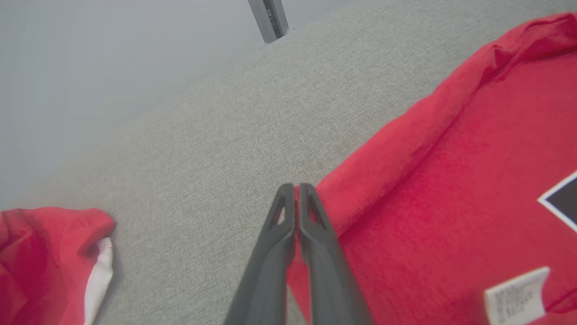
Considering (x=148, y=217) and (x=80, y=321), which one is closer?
(x=80, y=321)

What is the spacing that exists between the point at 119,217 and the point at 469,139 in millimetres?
271

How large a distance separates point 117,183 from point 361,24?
30.3 centimetres

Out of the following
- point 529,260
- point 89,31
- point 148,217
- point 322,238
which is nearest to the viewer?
point 322,238

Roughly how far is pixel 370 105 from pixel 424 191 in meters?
0.08

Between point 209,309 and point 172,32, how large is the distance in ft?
1.79

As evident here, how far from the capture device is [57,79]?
506 millimetres

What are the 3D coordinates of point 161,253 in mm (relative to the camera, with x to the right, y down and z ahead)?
(-89, 64, 179)

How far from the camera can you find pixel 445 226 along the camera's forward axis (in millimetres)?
128

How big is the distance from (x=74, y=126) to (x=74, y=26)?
0.22 meters

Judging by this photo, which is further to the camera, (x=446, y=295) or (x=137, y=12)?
(x=137, y=12)

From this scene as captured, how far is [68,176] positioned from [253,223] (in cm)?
27.7

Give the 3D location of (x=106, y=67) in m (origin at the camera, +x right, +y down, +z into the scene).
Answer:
(-0.365, -0.191, 0.524)

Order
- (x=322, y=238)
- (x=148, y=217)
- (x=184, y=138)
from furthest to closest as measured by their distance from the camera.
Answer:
(x=184, y=138), (x=148, y=217), (x=322, y=238)

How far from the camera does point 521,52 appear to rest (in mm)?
159

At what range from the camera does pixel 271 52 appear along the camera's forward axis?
321 mm

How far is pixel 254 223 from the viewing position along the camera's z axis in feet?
0.55

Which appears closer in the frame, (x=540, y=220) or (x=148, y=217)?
(x=540, y=220)

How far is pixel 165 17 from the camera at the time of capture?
0.50 m

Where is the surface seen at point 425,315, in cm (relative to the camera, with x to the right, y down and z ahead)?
(6.4, 7.1, 11.0)

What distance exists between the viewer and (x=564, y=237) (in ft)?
0.35

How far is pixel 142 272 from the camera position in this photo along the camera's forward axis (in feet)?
0.58

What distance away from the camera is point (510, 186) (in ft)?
0.42
